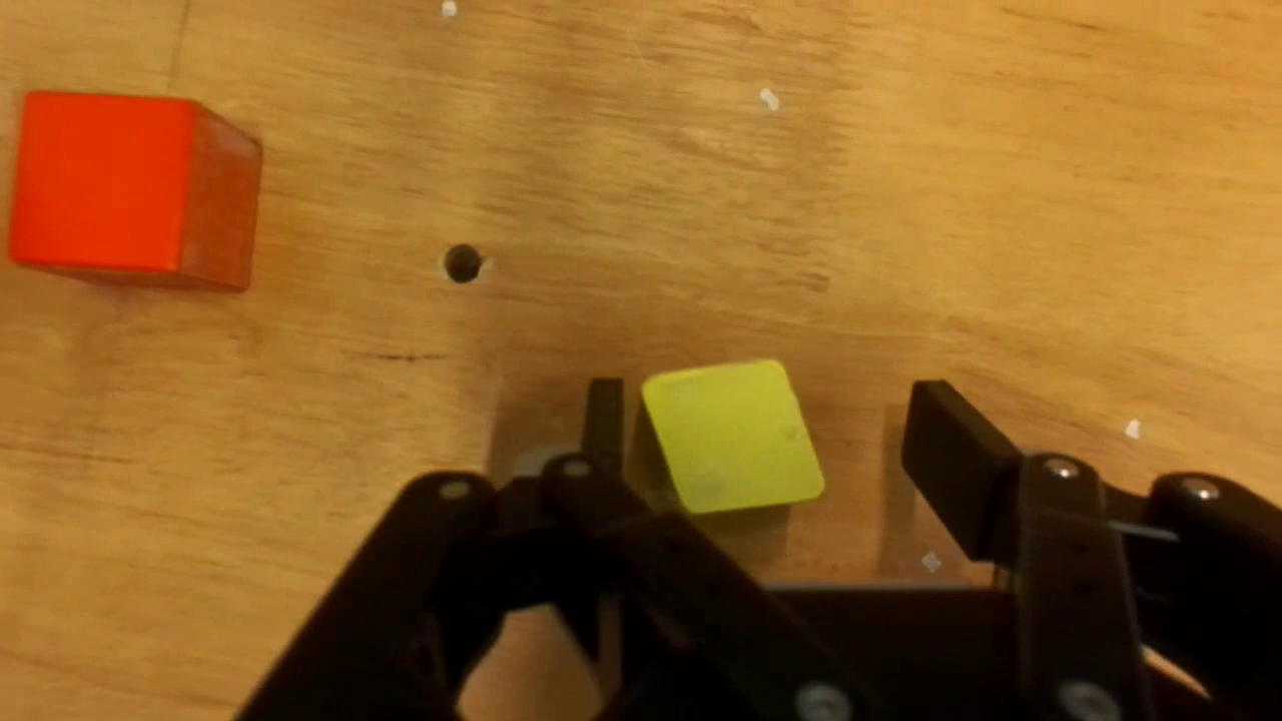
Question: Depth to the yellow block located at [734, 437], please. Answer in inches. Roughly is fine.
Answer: The depth is 7 in.

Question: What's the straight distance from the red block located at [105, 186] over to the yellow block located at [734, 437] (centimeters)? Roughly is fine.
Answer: It comes to 16 cm.

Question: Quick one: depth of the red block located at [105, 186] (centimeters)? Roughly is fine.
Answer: It's 17 cm away.

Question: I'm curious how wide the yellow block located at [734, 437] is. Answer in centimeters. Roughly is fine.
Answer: Probably around 4 cm.

